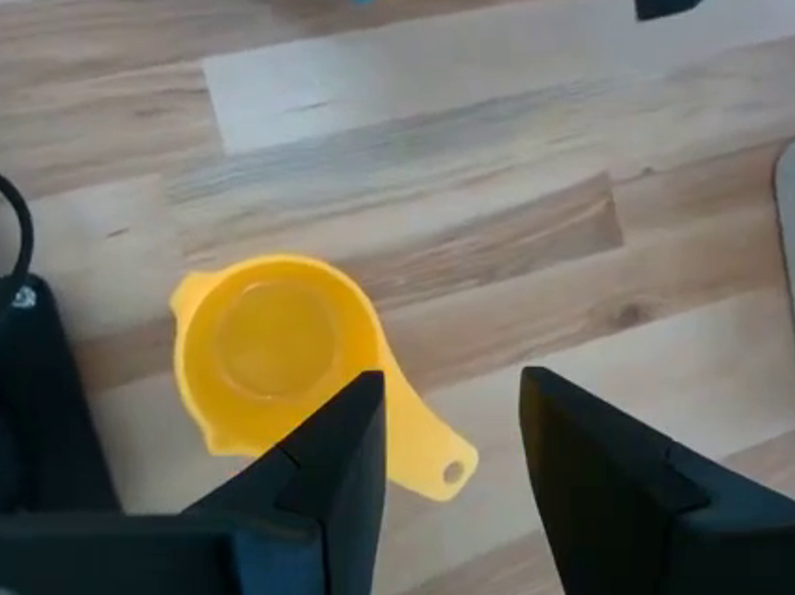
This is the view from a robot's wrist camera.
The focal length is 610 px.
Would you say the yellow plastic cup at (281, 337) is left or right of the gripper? left
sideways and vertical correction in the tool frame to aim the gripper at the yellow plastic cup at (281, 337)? 6.3 centimetres left / 6.0 centimetres down
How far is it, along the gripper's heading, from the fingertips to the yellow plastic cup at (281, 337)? 15.6 centimetres
